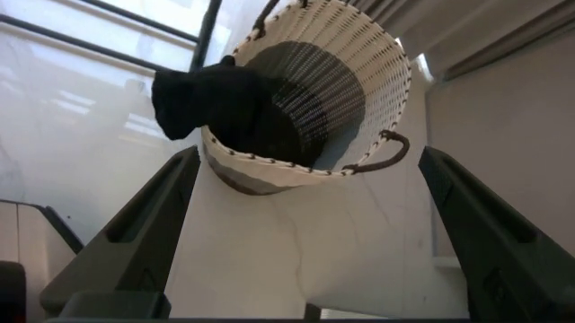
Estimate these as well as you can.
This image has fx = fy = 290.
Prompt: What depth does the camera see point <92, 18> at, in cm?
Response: approx. 77.0 centimeters

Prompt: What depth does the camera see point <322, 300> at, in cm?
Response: approx. 88.7 centimeters

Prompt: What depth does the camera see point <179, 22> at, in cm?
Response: approx. 86.9 centimeters

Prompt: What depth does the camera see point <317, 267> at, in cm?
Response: approx. 90.2 centimeters

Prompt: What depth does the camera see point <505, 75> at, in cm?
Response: approx. 107.9 centimeters

